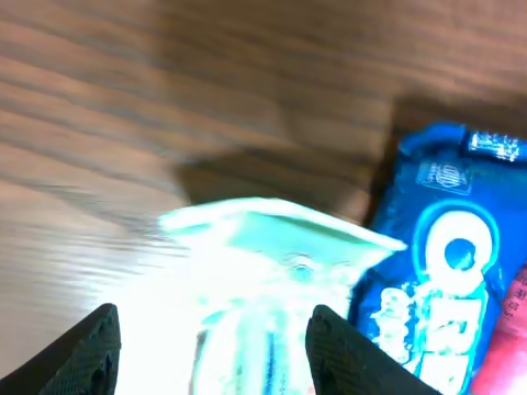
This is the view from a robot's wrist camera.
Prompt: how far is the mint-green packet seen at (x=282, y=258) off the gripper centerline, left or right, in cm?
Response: Right 2.8 cm.

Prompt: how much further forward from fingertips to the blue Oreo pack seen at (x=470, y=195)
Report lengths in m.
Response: 0.038 m.

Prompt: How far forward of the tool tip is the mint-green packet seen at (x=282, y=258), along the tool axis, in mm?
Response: 43 mm.

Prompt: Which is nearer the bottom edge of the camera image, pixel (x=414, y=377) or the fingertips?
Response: Pixel (x=414, y=377).

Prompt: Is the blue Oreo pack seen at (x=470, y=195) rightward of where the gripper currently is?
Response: Yes.

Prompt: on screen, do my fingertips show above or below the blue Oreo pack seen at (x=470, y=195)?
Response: Below.

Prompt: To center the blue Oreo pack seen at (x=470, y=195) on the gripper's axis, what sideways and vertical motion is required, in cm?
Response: Right 8.9 cm and up 2.0 cm.

